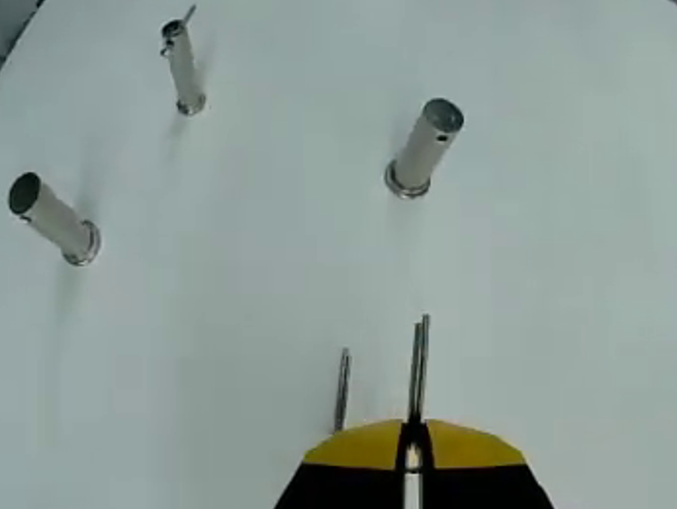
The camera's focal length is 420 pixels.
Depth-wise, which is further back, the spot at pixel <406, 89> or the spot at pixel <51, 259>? I think the spot at pixel <406, 89>.
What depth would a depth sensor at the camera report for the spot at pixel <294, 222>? It's about 221mm away.
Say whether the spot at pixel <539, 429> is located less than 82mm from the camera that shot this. nope
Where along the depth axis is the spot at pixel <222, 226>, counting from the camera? It's roughly 216mm from the lens.
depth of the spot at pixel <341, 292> Depth: 213mm.
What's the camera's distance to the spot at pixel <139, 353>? I'd say 191mm.
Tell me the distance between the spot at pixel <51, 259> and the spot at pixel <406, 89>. Around 247mm, point to point.
